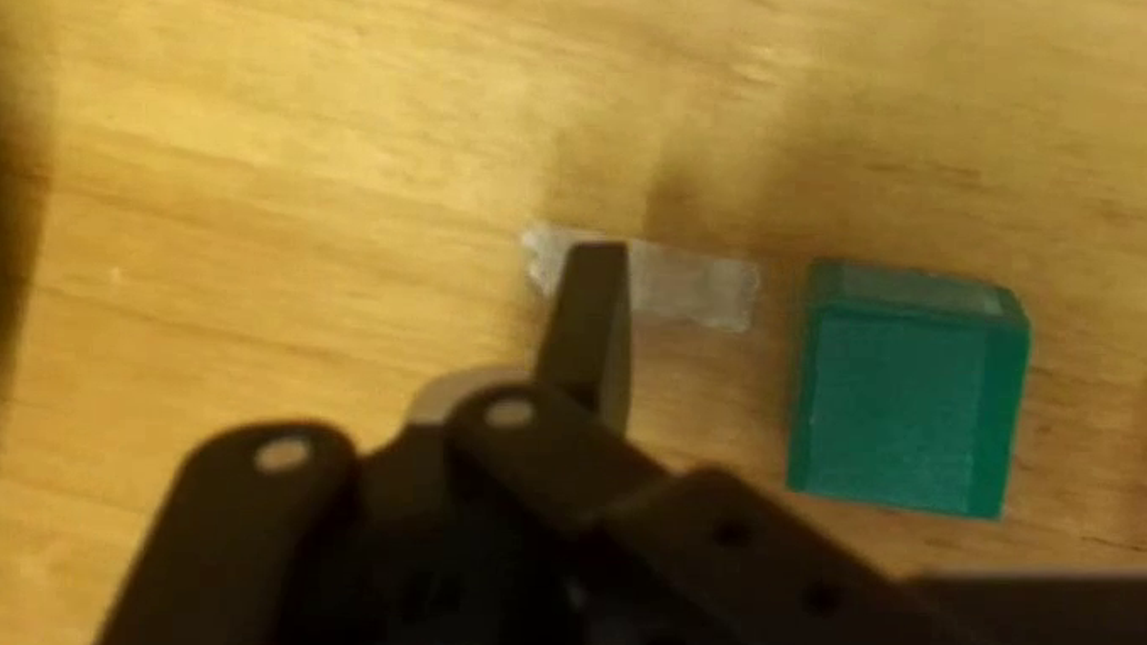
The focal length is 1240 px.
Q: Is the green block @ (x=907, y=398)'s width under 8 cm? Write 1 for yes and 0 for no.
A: 1
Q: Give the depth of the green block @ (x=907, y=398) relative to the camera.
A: I'd say 186 mm.
